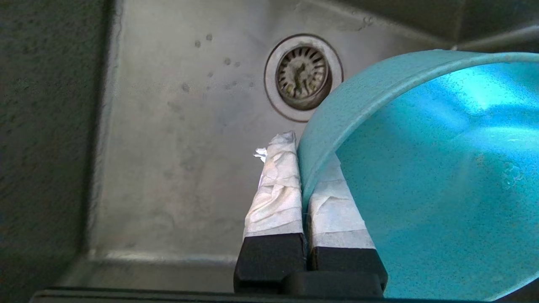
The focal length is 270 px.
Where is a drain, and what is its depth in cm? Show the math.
Position in the image: (304, 70)
Endpoints: (273, 106), (326, 43)
Size in pixels = √((326 − 273)² + (106 − 43)²) = 82 px
Actual size ≈ 11.4 cm
Distance = focal length × actual size / size in pixels = 270 × 11.4 / 82 = 37.5 cm
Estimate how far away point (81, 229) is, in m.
0.309
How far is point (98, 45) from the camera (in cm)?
27.2
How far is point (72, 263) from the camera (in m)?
0.297
